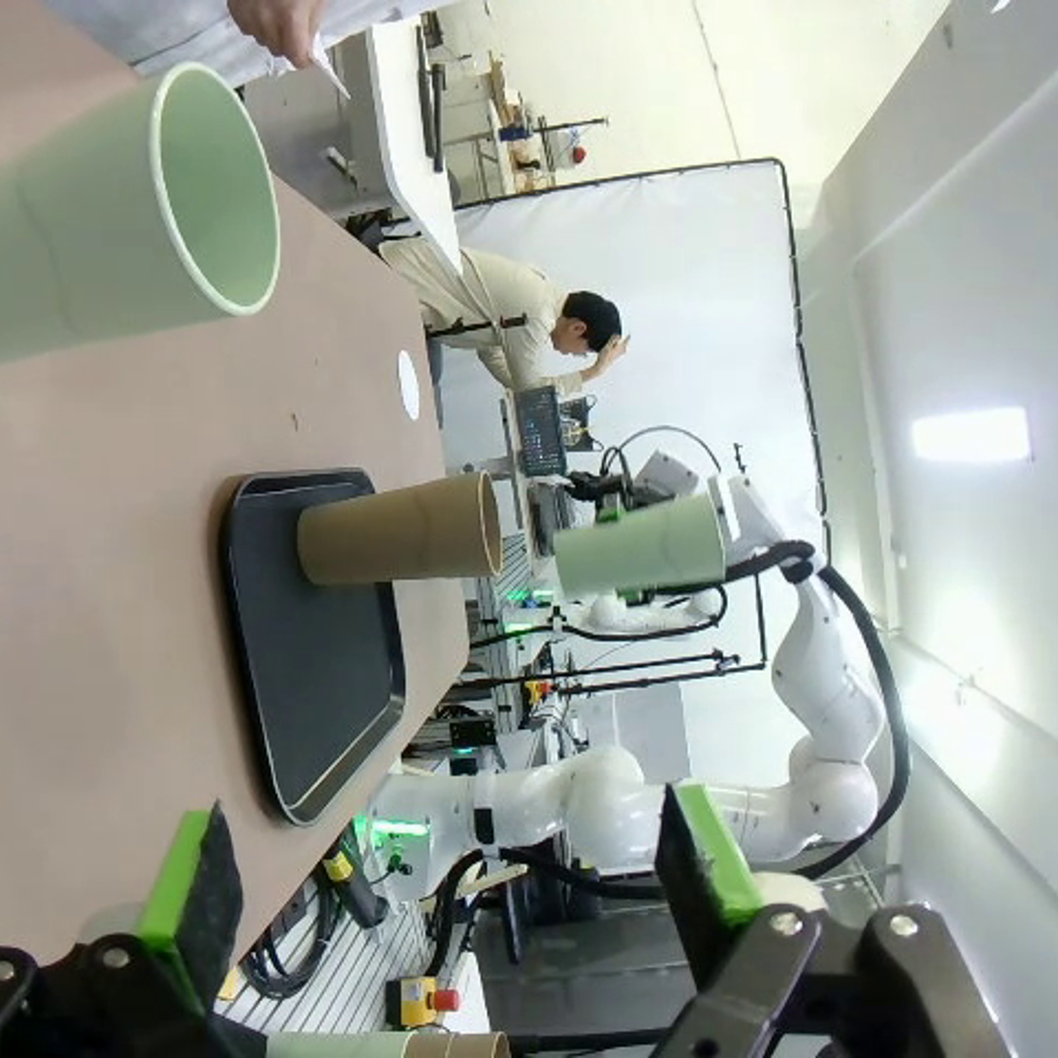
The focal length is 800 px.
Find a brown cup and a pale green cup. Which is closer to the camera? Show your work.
Brown cup: at (430, 530), depth: about 60.2 cm
Pale green cup: at (131, 225), depth: about 19.8 cm
Comparison: 19.8 < 60.2
Closer to the camera: pale green cup
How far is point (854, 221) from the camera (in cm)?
355.5
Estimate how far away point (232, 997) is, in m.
0.669
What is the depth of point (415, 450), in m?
1.116
